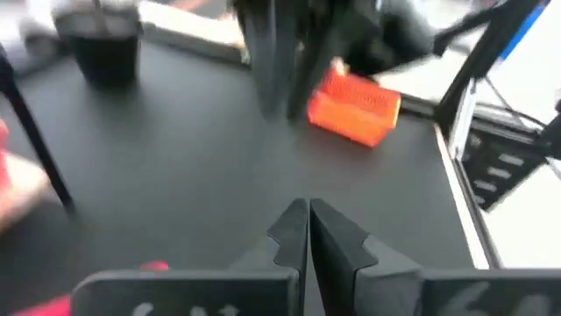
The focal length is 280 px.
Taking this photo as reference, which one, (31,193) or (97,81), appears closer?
(31,193)

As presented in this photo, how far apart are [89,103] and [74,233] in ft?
0.814

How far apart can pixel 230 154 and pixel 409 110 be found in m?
0.430

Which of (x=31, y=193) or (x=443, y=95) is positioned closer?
(x=31, y=193)

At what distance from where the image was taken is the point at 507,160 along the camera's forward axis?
61.2cm

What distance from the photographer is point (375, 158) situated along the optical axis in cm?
49.9

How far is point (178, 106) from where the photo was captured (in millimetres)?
494

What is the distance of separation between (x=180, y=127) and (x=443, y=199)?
0.438 meters

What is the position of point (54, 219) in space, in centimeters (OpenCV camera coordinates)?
(-24.4, 6.3, 30.0)

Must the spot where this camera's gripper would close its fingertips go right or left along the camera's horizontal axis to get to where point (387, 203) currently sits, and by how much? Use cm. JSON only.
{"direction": "right", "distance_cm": 14.5}

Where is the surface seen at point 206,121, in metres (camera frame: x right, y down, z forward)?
(-0.129, -0.066, 0.478)

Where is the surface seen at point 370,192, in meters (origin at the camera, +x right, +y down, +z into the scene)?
(0.133, 0.048, 0.432)

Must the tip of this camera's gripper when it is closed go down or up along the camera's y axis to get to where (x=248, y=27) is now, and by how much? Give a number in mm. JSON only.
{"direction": "up", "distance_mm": 93}

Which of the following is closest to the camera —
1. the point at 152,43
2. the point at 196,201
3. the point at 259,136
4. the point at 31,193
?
the point at 31,193

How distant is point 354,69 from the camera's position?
0.218 metres

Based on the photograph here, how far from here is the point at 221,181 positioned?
387mm

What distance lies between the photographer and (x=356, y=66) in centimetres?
21.6

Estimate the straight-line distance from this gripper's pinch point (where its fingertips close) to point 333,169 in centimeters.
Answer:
35.2

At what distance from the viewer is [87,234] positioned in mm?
295

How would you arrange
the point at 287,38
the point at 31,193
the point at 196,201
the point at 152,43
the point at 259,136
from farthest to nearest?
the point at 152,43
the point at 259,136
the point at 196,201
the point at 31,193
the point at 287,38

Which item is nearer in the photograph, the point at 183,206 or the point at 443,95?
the point at 183,206

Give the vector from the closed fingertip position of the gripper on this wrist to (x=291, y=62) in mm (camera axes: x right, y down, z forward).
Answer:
(-4, -84, 79)

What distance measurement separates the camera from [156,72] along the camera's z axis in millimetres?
562

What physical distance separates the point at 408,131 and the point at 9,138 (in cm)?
66.4

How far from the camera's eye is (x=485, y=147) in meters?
0.607

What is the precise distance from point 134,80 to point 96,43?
10.5 cm

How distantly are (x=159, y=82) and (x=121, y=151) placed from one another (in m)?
0.197
